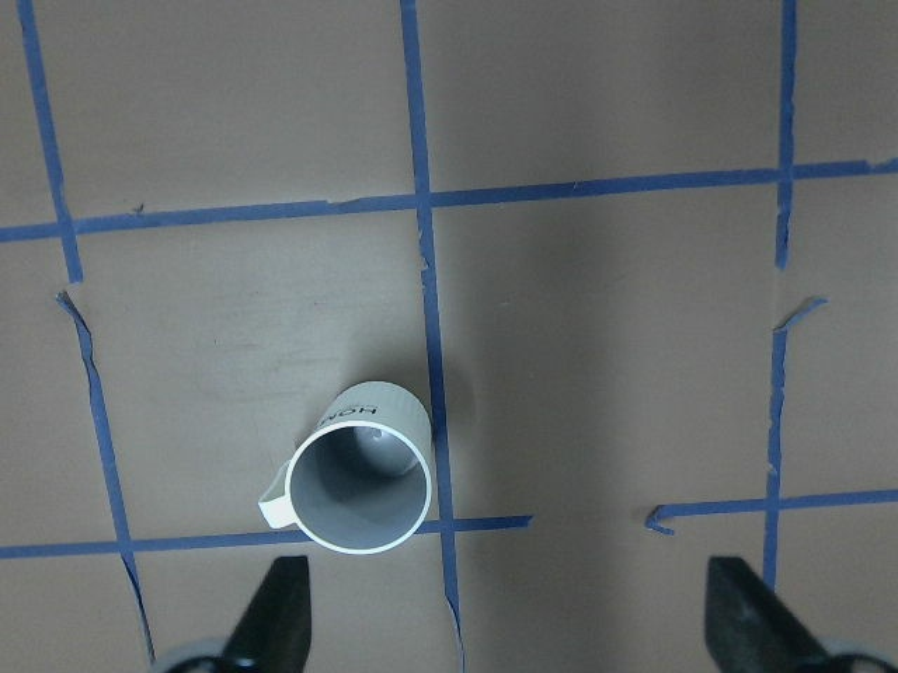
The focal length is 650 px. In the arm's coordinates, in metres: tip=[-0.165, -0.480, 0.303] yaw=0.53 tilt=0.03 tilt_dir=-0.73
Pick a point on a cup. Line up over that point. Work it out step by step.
Cup: pixel (358, 476)
Where the gripper would land: (469, 361)
Gap right in the image ≈ -0.081 m
Gap up in the image ≈ -0.082 m
Image right, in the arm's axes = (cos(yaw), sin(yaw)) = (cos(0.53), sin(0.53)) = (0.863, 0.506)
Image up, in the arm's axes = (-sin(yaw), cos(yaw)) = (-0.506, 0.863)
Move = gap right · image right + gap up · image up = -0.081 · (0.863, 0.506) + (-0.082) · (-0.506, 0.863) = (-0.028, -0.112) m
Target = tip + move = (-0.165, -0.480) + (-0.028, -0.112) = (-0.193, -0.592) m
Distance to move = √((-0.028)² + (-0.112)²) = 0.115 m
Lined up to begin with (within 0.02 m)? 0.115 ≥ 0.02, so no
